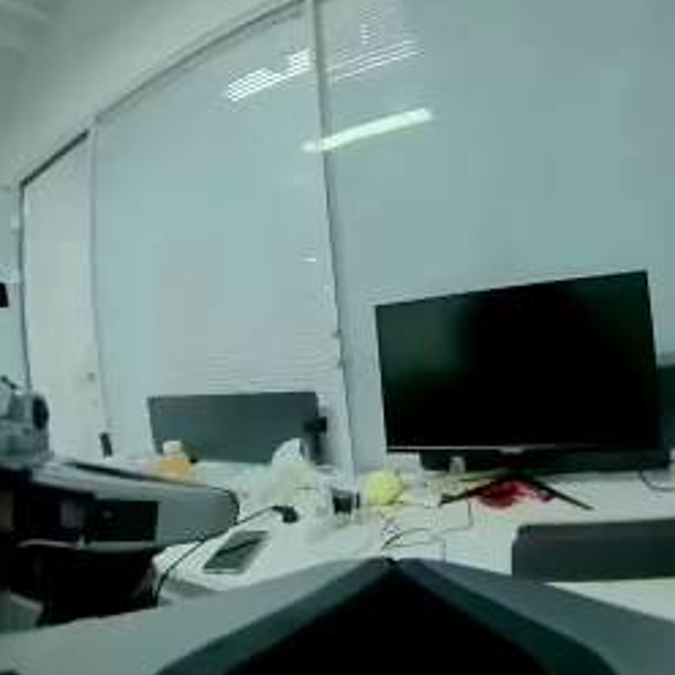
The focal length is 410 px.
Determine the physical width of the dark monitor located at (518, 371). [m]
Approximately 0.371 m

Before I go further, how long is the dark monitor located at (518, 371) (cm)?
Approximately 60.9 cm

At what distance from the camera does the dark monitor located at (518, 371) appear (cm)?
Approximately 86.9 cm

